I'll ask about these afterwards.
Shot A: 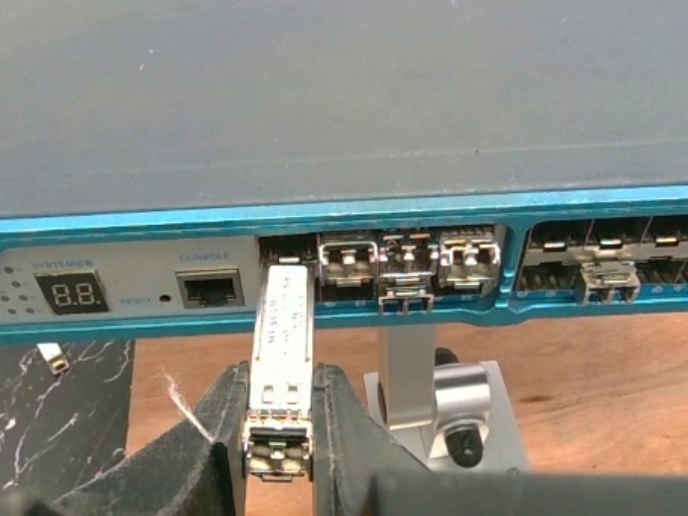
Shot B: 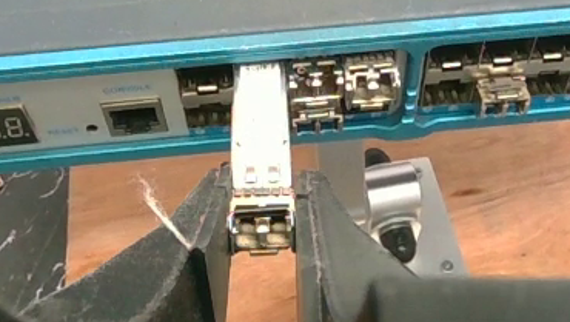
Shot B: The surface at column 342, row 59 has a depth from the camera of 6.7 in.
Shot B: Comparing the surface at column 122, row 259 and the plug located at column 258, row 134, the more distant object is the plug located at column 258, row 134.
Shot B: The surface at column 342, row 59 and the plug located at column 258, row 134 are 1.4 in apart.
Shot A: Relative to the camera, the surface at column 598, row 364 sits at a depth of 19.2 in.
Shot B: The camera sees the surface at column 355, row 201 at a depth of 16.1 in.
